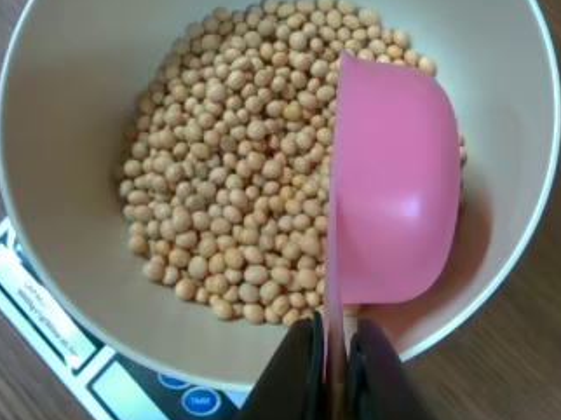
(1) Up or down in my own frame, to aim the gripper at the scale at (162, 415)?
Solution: Down.
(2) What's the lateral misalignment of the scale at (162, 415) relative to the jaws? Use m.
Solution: Left 0.071 m.
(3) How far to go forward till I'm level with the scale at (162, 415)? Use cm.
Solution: 8.7 cm.
